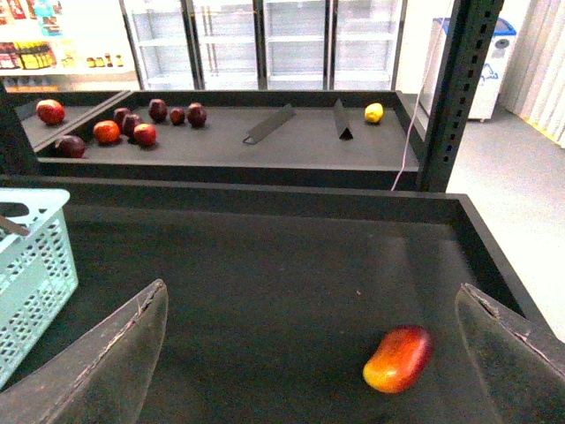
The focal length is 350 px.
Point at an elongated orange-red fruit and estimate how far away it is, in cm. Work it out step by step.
Pixel: (397, 359)
Edges: (378, 391), (421, 327)
Size in pixels = sqrt((421 - 378)^2 + (391 - 327)^2) = 77 px
Actual size ≈ 11.1 cm
Distance = focal length * actual size / size in pixels = 350 * 11.1 / 77 = 50.5 cm
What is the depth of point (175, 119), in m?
1.37
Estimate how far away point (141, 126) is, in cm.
120.5
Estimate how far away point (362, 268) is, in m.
0.69
